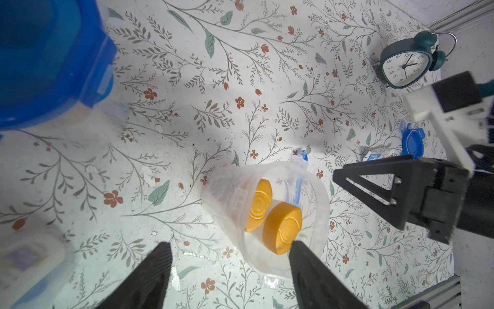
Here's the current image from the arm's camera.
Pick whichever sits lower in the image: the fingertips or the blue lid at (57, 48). the fingertips
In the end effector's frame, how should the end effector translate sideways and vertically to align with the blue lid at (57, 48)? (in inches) 3.1 inches left, 3.6 inches up
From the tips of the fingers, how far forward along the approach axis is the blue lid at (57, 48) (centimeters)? approx. 2.7 centimeters
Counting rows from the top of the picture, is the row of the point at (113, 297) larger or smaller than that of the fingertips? larger
